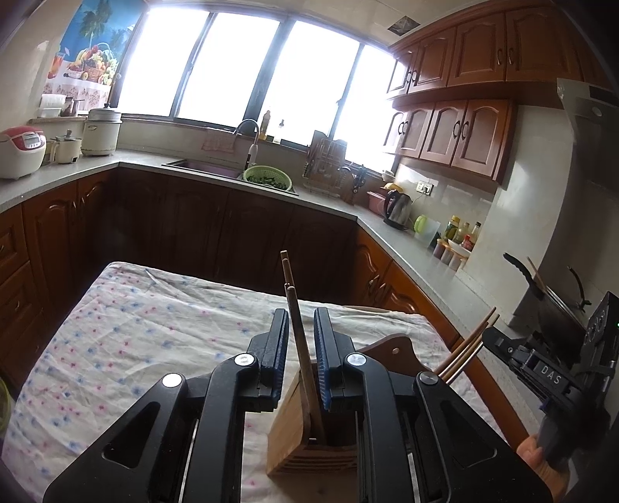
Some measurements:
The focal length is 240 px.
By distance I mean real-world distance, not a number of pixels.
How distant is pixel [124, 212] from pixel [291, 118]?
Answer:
141.3 cm
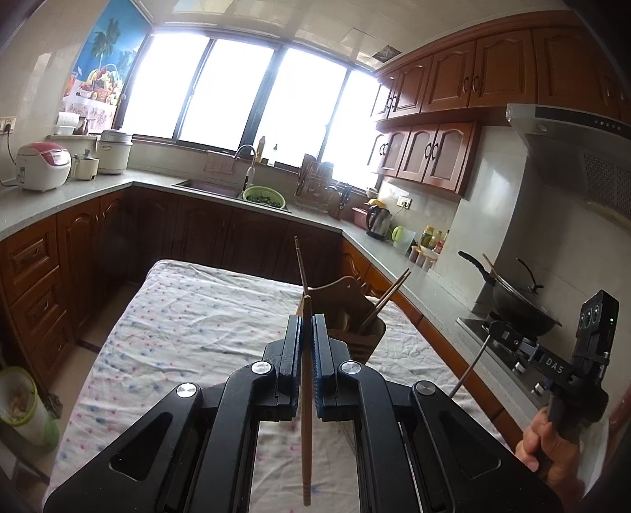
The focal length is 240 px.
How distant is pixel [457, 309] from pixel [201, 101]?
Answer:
240.3 cm
